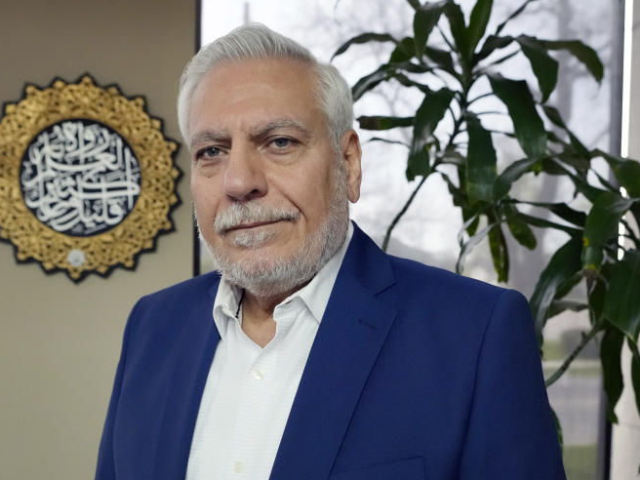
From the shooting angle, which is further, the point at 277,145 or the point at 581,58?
the point at 581,58

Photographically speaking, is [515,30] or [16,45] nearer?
[16,45]

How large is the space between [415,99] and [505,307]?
1.96 m

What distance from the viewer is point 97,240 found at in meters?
2.63

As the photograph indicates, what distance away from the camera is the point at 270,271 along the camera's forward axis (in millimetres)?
1131

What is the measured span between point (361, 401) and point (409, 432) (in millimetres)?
80

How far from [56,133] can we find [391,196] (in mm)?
1301

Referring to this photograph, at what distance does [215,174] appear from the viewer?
1.15 m

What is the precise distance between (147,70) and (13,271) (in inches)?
34.4

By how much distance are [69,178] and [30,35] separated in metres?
0.52

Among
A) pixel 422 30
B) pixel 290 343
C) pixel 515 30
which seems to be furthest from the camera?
pixel 515 30

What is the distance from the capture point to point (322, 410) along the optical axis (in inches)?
39.8

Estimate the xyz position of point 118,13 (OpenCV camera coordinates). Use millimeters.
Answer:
(-735, -828, 2640)

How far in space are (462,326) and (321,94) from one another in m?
0.44

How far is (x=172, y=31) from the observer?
2.67 metres

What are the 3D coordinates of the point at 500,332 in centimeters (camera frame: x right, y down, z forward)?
(26, 13, 102)

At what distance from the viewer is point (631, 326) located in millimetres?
1528

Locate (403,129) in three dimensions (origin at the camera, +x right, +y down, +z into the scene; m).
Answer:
(0.34, -0.45, 2.92)

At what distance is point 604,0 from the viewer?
3103mm

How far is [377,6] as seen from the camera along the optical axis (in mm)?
2881

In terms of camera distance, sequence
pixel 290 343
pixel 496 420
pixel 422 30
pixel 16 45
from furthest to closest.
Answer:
1. pixel 16 45
2. pixel 422 30
3. pixel 290 343
4. pixel 496 420

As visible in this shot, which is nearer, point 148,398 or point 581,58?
point 148,398

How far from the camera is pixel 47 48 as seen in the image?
8.51 ft
